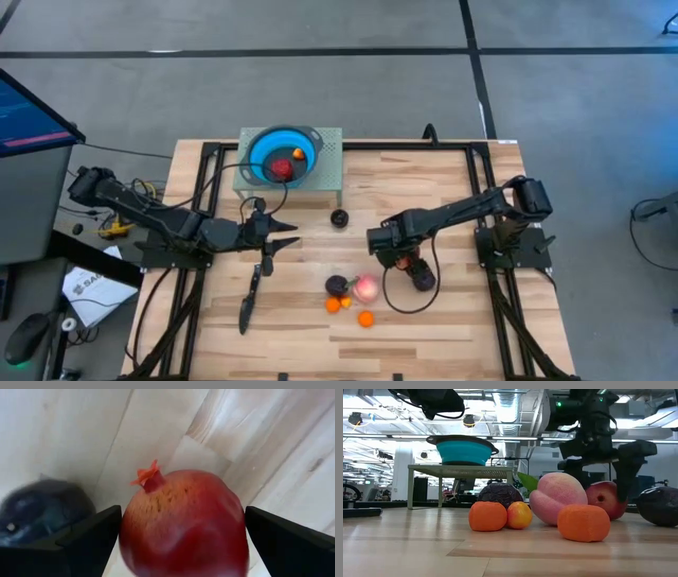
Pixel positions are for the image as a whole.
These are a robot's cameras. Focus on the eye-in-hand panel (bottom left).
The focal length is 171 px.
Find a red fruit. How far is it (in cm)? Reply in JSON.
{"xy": [183, 527], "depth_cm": 7.7}
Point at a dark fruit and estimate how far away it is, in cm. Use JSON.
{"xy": [42, 512], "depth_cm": 10.1}
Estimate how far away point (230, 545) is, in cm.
8.0
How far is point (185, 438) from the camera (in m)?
0.121
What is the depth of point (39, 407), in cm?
11.2
